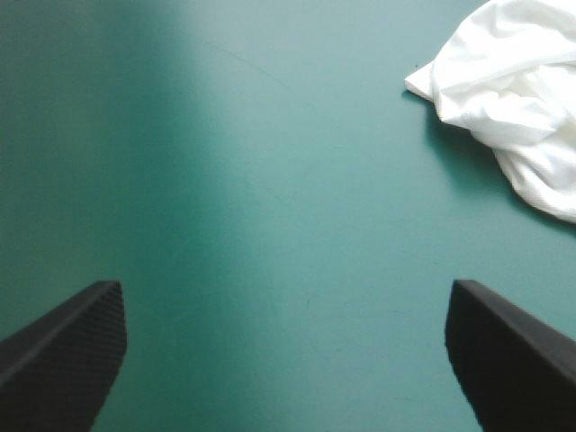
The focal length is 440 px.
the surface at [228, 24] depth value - 19.0 inches
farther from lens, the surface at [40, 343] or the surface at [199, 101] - the surface at [199, 101]
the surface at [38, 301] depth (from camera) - 11.0 inches
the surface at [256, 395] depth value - 9.3 inches
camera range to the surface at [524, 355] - 3.4 inches
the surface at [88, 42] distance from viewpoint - 18.7 inches
